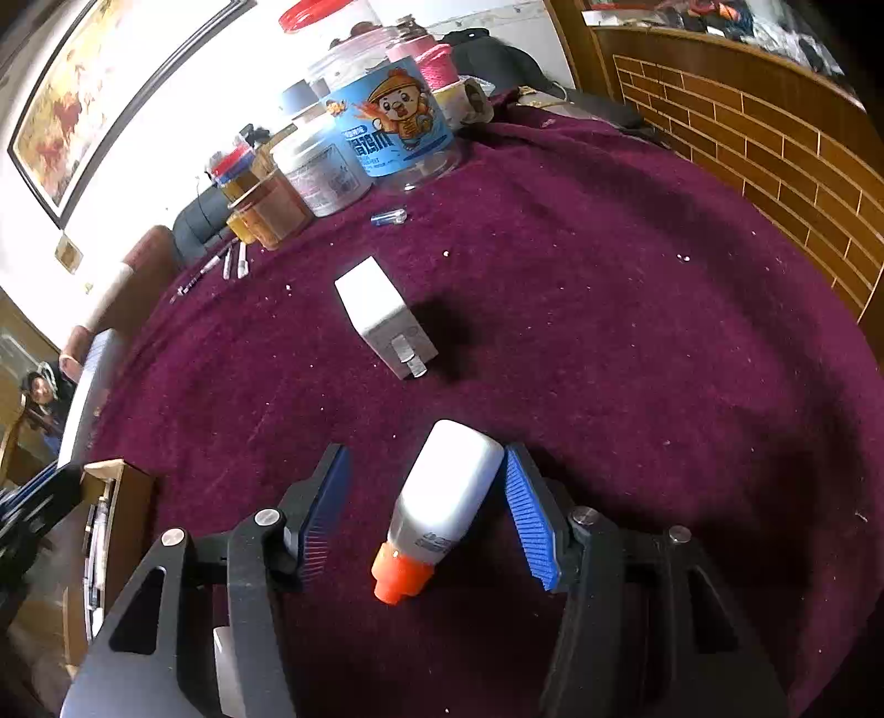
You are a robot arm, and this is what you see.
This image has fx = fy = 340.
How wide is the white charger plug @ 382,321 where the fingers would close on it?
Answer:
2.3 cm
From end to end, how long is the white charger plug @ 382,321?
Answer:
6.1 cm
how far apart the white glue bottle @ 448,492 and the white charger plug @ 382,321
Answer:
7.2 cm
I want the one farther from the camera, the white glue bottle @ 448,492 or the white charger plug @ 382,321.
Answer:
The white charger plug
